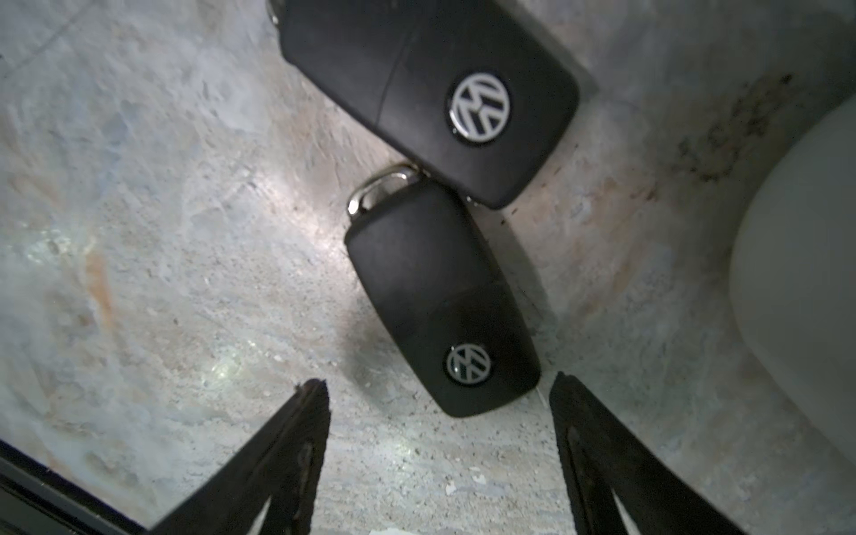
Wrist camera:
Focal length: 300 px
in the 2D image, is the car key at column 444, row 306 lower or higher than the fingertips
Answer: higher
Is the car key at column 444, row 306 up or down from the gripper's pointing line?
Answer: up
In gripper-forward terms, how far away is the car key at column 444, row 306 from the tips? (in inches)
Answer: 0.3 inches
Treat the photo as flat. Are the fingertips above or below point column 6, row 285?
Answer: below
